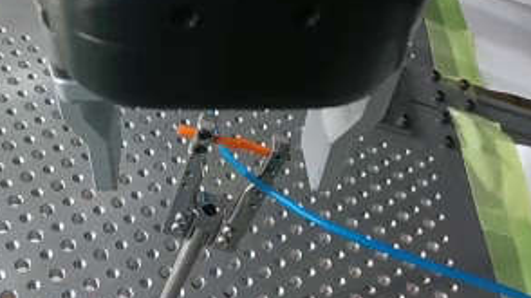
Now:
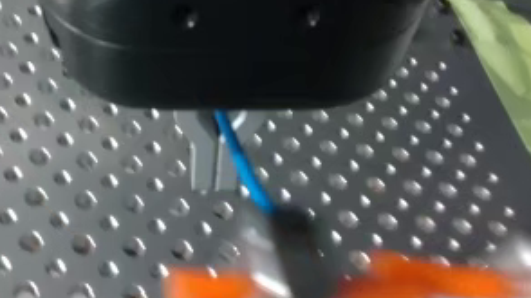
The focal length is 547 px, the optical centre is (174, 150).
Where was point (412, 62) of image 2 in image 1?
[406, 152]
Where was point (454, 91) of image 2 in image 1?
[434, 177]
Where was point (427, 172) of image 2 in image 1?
[394, 224]
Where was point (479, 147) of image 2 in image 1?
[441, 217]
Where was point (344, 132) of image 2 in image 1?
[339, 186]
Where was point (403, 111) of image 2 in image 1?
[389, 182]
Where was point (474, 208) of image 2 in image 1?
[423, 254]
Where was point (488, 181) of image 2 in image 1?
[441, 240]
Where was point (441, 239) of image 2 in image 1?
[391, 267]
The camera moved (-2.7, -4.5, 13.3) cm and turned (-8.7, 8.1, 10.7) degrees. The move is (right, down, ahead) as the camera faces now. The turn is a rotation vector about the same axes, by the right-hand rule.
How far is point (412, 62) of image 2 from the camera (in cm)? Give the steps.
In image 1: (406, 152)
Lens distortion: small
Without the rotation = (406, 152) rotated by (8.7, -8.1, -10.7) degrees = (312, 36)
Parallax in x = 312 - 412 = -100 px
Pixels from centre = 312 - 174 = 138 px
Depth = (focal length · move right - pixels from centre · move ahead) / parallax = (547 · (-2.7) - 138 · 13.3) / (-100) = (-1476.9 - 1835.4) / (-100) = -3312.3 / (-100) = 33.1 cm
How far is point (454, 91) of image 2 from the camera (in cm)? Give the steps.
In image 1: (434, 177)
Lens distortion: small
Without the rotation = (434, 177) rotated by (8.7, -8.1, -10.7) degrees = (340, 55)
Parallax in x = 340 - 454 = -114 px
Pixels from centre = 340 - 174 = 166 px
Depth = (focal length · move right - pixels from centre · move ahead) / parallax = (547 · (-2.7) - 166 · 13.3) / (-114) = (-1476.9 - 2207.8) / (-114) = -3684.7 / (-114) = 32.3 cm
